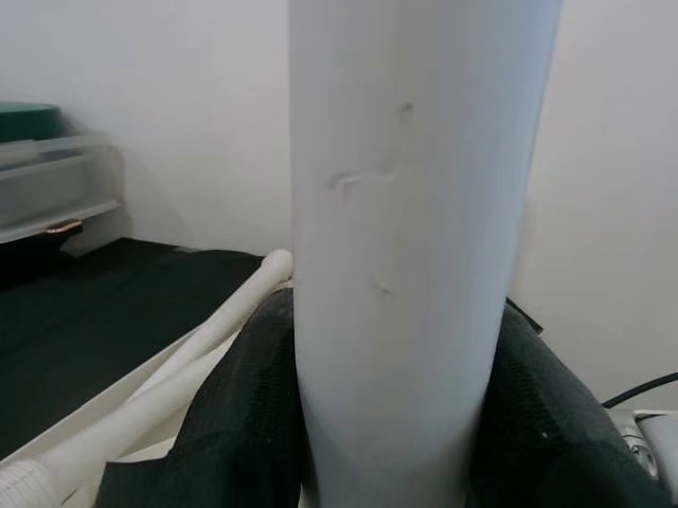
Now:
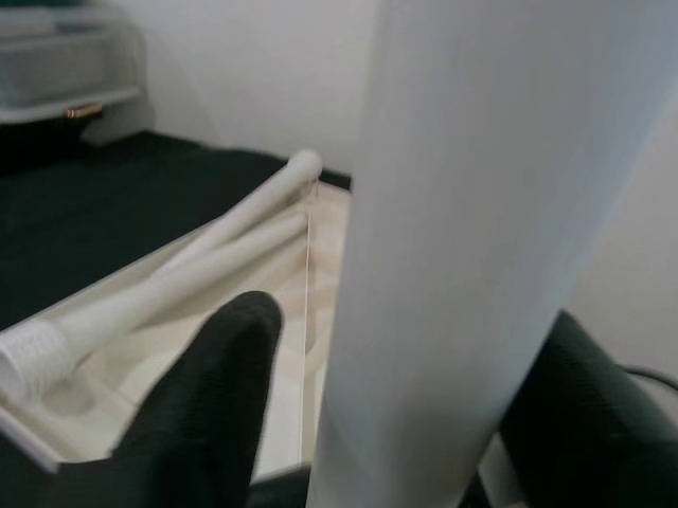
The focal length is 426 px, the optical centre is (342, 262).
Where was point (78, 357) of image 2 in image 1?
[64, 493]
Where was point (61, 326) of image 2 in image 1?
[46, 462]
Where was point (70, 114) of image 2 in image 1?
[50, 232]
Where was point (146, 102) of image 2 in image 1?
[124, 211]
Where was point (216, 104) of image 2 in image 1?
[192, 209]
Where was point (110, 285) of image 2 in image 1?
[94, 407]
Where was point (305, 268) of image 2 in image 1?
hidden
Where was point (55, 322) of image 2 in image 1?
[39, 458]
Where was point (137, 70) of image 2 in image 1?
[115, 184]
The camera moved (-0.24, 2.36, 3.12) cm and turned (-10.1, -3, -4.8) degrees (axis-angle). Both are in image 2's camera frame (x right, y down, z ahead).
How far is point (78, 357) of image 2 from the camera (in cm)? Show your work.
In image 1: (64, 493)
Lens distortion: small
Without the rotation = (64, 493) rotated by (10.1, 3, 4.8) degrees = (99, 378)
Parallax in x = 99 − 78 = 21 px
Pixels from centre = 99 − 342 = -243 px
Depth = (focal length × move right − pixels from centre × move ahead) / parallax = (426 × (-0.24) − (-243) × 3.12) / 21 = (-102.24 − (-758.16)) / 21 = 655.92 / 21 = 31.2 cm
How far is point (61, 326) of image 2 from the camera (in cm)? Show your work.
In image 1: (46, 462)
Lens distortion: small
Without the rotation = (46, 462) rotated by (10.1, 3, 4.8) degrees = (82, 350)
Parallax in y = 350 − 326 = 24 px
Pixels from centre = 350 − 262 = 88 px
Depth = (focal length × move down − pixels from centre × move ahead) / parallax = (426 × 2.36 − 88 × 3.12) / 24 = (1005.36 − 274.56) / 24 = 730.8 / 24 = 30.4 cm
